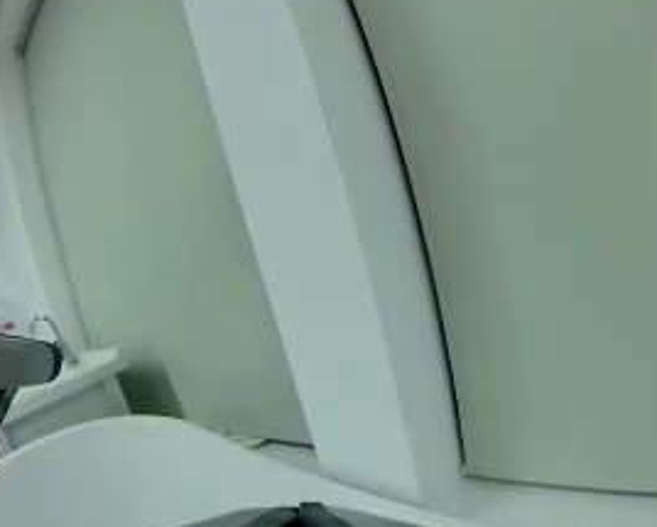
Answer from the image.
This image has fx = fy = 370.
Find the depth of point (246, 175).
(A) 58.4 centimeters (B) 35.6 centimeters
(A)
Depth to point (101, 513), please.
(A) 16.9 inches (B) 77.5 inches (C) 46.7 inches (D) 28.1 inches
(D)
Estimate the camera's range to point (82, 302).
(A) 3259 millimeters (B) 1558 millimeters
(B)
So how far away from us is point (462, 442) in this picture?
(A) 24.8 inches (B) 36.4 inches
(A)
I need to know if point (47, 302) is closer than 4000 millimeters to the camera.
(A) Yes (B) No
(A)
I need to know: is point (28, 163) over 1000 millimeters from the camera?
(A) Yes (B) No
(A)
